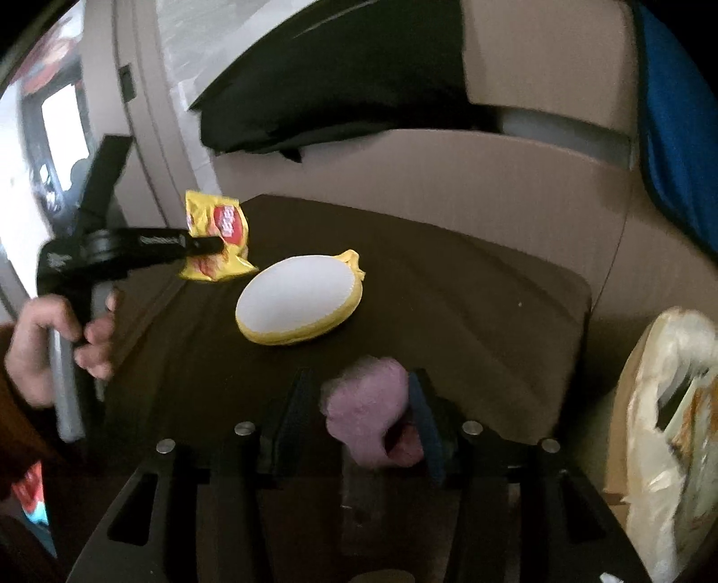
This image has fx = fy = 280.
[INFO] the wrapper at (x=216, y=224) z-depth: 24.3 centimeters
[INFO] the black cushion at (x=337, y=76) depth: 23.2 centimeters
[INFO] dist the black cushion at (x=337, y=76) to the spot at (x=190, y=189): 67.4 centimeters
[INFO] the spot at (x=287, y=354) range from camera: 18.6 centimeters
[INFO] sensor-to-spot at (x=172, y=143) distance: 57.3 centimeters
